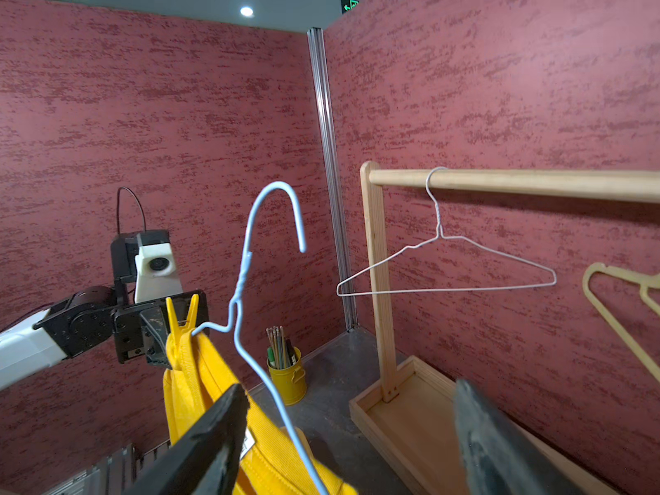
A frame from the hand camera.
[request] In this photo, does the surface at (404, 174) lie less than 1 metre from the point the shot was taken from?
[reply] yes
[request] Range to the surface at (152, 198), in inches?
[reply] 27.1 inches
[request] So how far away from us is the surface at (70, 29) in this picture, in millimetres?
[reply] 562 millimetres
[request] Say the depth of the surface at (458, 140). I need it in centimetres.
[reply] 55.0 centimetres
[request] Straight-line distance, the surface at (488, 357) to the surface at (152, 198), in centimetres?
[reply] 87.6 centimetres
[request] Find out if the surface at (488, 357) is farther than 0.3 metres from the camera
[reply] yes
